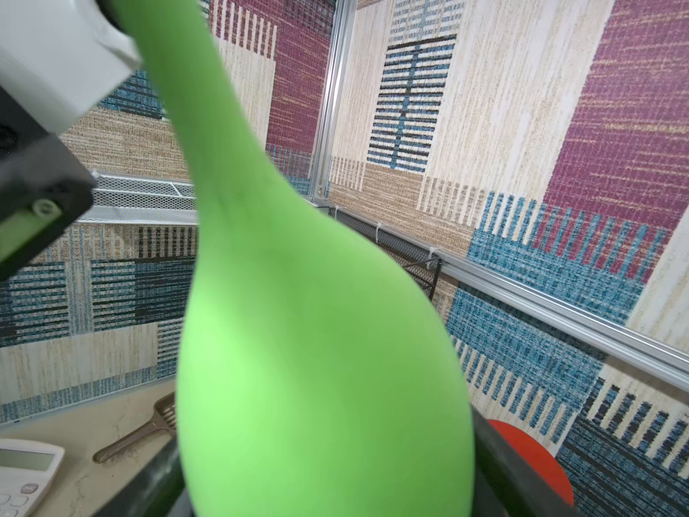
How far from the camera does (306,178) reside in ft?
2.53

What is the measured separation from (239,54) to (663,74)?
0.64m

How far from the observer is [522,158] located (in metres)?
0.43

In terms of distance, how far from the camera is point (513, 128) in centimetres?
43.8

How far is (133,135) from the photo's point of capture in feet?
1.65

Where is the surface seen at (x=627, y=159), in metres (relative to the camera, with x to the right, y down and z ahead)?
(0.336, -0.111, 0.355)

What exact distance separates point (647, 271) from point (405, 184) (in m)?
0.37

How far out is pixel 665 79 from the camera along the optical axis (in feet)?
1.07

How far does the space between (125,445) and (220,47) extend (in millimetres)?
678

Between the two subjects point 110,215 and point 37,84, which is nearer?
point 37,84

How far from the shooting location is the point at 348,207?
2.334 ft

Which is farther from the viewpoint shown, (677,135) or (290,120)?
(290,120)

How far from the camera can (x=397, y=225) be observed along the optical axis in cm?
61.5

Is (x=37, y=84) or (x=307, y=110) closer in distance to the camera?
(x=37, y=84)

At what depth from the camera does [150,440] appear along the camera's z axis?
7.4cm

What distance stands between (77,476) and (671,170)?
0.86 meters

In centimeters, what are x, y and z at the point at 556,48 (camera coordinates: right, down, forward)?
(28.1, -26.2, 39.1)

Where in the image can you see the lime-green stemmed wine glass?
(321, 358)
